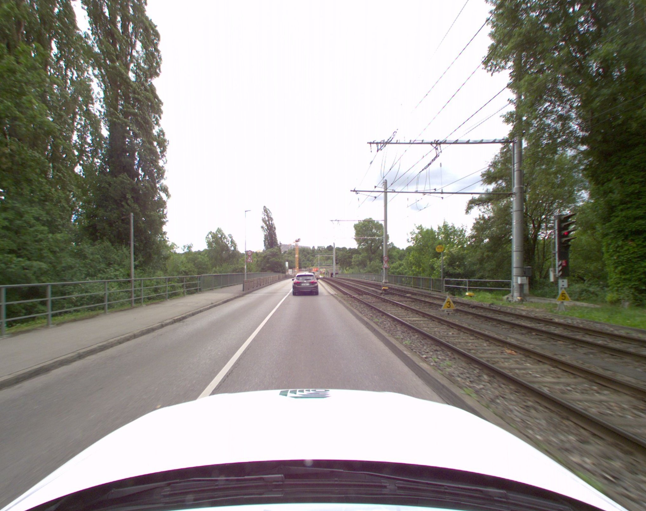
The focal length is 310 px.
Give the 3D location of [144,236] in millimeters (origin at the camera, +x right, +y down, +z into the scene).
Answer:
(-11078, -1139, 18343)

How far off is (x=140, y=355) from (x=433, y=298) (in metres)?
16.1

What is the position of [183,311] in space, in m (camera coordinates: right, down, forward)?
(-5.43, 2.15, 11.43)

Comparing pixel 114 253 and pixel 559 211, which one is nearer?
pixel 114 253

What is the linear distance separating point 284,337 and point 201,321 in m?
4.17

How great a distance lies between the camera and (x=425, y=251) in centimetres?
2755

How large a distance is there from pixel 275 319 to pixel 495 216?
1630 cm

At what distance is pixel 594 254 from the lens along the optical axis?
18346mm

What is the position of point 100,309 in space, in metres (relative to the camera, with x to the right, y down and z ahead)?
(-9.11, 2.19, 11.82)

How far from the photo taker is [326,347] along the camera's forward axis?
6.26 meters

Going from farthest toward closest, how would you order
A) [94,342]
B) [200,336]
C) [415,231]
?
1. [415,231]
2. [200,336]
3. [94,342]

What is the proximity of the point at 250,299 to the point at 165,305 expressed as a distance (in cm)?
553

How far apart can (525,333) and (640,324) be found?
306 cm

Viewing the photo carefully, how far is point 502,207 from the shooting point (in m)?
18.5

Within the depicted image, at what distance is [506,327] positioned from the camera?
928cm

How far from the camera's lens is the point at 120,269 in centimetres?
1398

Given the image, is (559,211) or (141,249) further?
(559,211)

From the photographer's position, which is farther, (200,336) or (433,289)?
(433,289)

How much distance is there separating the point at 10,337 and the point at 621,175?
20.1 m

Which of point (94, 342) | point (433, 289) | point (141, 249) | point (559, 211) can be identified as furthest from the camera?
point (433, 289)

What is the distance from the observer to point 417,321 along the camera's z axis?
10.6m

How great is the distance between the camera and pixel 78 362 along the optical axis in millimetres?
5365

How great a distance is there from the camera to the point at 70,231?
14050 millimetres
